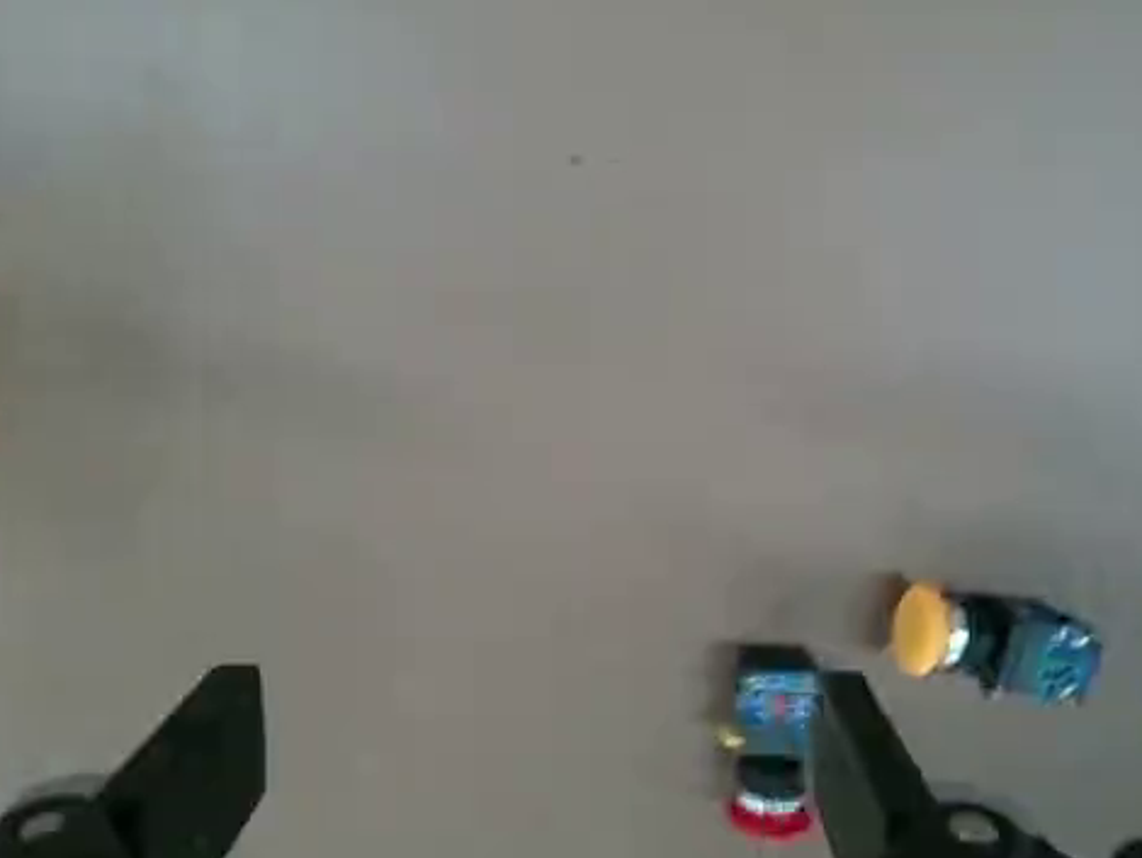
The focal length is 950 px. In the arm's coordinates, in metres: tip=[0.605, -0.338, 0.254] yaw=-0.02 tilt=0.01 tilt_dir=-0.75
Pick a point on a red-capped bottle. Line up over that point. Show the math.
Red-capped bottle: pixel (769, 744)
Spot straight below the gripper: (580, 416)
Error right in the image ~ 0.082 m
Error up in the image ~ -0.141 m
Image right, in the arm's axes = (cos(yaw), sin(yaw)) = (cos(-0.02), sin(-0.02)) = (1.000, -0.020)
Image up, in the arm's axes = (-sin(yaw), cos(yaw)) = (0.020, 1.000)
Move = error right * image right + error up * image up = 0.082 * (1.000, -0.020) + (-0.141) * (0.020, 1.000) = (0.079, -0.143) m
Target = tip + move = (0.605, -0.338) + (0.079, -0.143) = (0.684, -0.481) m
Distance to move = sqrt(0.079**2 + (-0.143)**2) = 0.163 m
Already lined up (within 0.02 m)? 0.163 >= 0.02, so no
